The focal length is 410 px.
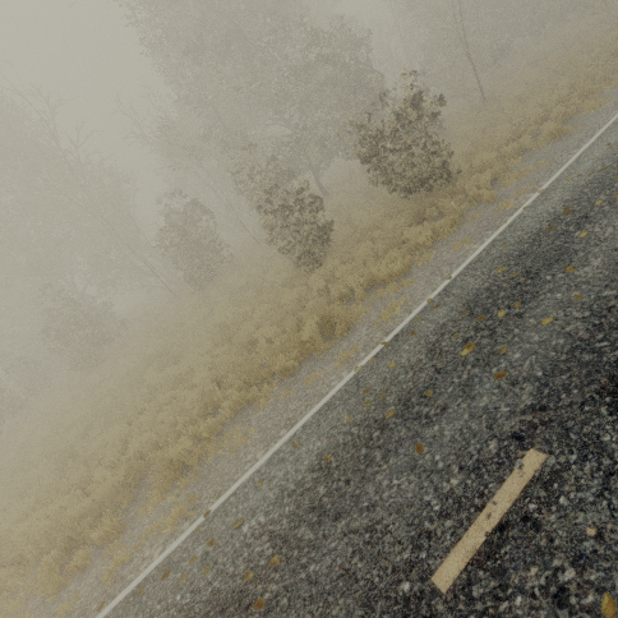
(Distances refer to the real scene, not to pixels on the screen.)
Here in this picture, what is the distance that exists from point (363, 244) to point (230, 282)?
32.1 feet

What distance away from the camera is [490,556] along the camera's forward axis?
339 cm

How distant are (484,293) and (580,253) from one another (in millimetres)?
1496

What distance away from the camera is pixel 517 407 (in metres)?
4.34

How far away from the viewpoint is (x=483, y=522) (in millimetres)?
3634

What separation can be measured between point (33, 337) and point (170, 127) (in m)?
16.6

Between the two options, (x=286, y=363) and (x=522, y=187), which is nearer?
(x=286, y=363)

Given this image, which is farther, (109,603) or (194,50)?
(194,50)

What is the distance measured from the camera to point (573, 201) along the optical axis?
7.14 metres

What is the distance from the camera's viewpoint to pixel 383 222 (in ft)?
43.4

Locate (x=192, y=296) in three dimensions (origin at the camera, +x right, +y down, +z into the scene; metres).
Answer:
(-6.14, -0.72, 22.34)

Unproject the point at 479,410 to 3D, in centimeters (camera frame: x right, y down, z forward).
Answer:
(198, 116, 465)

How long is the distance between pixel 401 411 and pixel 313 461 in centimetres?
143

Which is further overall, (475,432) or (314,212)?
(314,212)

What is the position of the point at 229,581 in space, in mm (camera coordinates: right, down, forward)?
(-901, 3137, 5005)

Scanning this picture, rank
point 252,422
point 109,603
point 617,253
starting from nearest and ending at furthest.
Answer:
point 617,253, point 109,603, point 252,422

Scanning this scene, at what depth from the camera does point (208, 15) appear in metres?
17.8

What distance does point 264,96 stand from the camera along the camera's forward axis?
831 inches

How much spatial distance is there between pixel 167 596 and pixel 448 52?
2186 cm

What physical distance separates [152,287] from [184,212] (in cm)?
723

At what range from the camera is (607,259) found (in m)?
5.30

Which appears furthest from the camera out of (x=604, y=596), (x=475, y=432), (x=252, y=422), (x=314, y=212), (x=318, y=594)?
(x=314, y=212)

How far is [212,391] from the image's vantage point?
386 inches
